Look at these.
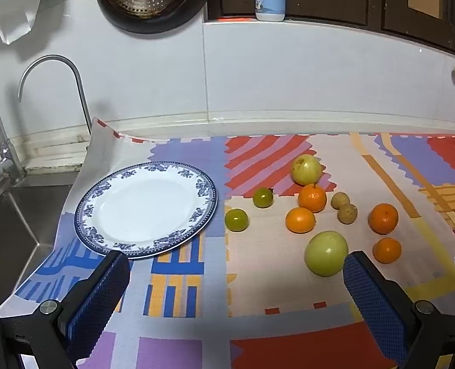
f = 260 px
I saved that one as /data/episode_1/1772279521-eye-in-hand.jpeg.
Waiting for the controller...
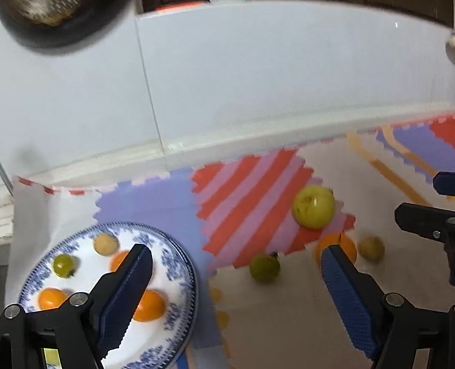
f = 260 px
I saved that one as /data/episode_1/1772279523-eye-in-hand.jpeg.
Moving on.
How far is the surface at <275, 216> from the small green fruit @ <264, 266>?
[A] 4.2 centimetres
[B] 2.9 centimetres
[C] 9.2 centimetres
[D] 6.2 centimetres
[C]
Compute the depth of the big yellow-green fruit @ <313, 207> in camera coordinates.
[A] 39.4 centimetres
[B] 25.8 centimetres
[B]
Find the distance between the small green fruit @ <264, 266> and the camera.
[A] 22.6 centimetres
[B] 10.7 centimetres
[A]
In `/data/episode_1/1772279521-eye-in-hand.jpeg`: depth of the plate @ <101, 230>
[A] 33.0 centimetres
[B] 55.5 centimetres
[A]
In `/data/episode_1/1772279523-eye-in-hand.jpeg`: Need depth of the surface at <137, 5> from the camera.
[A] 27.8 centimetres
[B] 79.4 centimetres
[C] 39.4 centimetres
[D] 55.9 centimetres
[A]
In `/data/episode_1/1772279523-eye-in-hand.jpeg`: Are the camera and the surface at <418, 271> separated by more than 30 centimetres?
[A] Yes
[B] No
[B]
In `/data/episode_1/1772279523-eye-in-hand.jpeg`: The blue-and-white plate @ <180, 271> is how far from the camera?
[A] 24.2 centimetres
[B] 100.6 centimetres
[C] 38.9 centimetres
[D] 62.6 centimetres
[A]
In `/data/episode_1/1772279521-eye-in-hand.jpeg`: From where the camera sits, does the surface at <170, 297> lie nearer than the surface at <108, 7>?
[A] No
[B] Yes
[B]
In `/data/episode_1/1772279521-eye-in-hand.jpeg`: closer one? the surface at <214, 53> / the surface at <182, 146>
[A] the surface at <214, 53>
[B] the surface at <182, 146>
[A]
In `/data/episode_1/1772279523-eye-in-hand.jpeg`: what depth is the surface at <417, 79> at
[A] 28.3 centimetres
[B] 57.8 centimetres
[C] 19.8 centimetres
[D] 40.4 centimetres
[D]
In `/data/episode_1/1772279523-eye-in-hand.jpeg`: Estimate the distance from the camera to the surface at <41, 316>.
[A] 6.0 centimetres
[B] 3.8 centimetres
[A]
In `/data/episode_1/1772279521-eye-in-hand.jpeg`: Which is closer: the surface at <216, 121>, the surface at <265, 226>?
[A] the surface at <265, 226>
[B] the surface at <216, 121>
[A]
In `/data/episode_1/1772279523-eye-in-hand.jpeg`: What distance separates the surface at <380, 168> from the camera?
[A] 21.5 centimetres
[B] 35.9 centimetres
[B]
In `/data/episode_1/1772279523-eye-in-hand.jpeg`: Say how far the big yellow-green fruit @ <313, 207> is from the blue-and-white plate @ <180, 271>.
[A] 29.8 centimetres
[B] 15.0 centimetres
[B]
